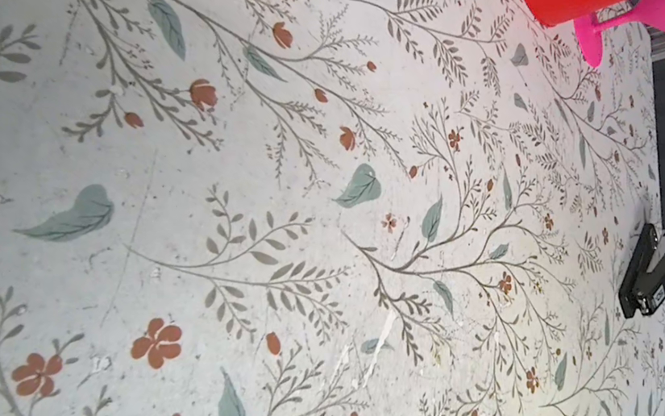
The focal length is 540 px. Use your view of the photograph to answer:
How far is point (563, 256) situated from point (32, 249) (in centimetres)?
38.4

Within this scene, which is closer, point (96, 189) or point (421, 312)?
point (96, 189)

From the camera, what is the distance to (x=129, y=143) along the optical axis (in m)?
0.226

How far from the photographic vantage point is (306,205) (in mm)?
273

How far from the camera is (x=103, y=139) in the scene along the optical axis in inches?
8.66

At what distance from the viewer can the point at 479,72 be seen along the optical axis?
0.389 metres

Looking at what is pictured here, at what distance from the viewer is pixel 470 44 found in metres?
0.388

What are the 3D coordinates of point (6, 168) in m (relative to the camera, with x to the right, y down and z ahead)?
(-0.095, -0.011, 0.201)

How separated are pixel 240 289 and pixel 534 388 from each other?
255 mm

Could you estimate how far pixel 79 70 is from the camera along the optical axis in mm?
219

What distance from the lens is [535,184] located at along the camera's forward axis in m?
0.429

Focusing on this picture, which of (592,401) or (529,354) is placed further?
(592,401)

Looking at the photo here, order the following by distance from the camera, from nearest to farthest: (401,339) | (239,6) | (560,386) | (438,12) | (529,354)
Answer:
(239,6) → (401,339) → (438,12) → (529,354) → (560,386)

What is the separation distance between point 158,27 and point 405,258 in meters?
0.161

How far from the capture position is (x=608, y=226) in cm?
52.8

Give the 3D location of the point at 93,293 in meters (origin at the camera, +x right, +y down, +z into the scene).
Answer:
(-0.075, 0.027, 0.211)

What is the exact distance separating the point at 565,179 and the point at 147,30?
1.209 feet

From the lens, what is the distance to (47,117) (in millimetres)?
211

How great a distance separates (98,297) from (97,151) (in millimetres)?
47

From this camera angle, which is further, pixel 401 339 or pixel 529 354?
pixel 529 354

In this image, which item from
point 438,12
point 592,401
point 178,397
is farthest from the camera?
point 592,401

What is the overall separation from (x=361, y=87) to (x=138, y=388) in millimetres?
174

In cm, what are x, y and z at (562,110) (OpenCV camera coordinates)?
(21.9, -8.7, 47.9)
